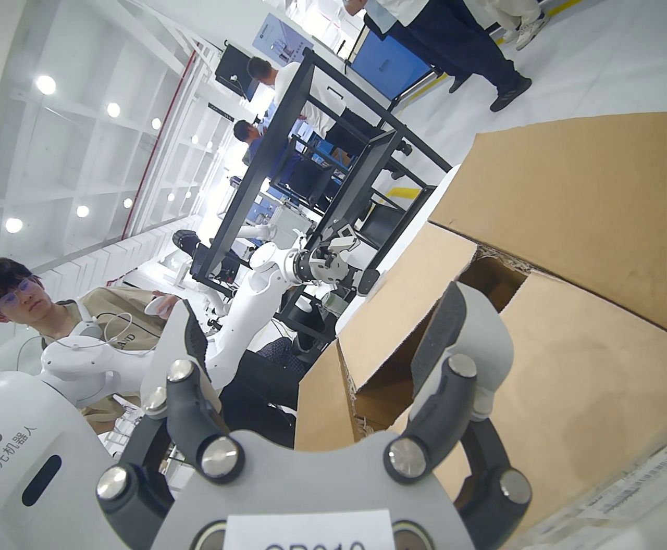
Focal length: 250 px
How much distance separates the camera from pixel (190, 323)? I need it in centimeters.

approximately 10.1 centimeters

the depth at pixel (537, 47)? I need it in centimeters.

approximately 126.0 centimeters

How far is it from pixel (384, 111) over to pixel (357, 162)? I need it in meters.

approximately 0.292 meters

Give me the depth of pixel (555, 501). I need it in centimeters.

approximately 11.9 centimeters

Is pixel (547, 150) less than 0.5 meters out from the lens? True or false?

true

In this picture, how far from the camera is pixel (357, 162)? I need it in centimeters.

approximately 99.0 centimeters

